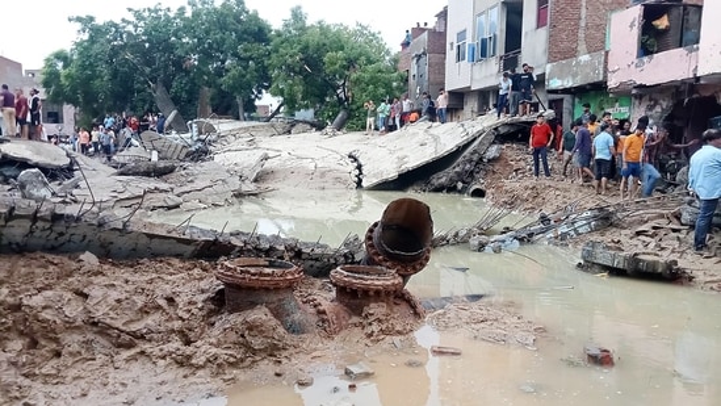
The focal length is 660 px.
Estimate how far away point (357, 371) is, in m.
4.746
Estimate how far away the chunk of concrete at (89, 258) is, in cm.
553.9
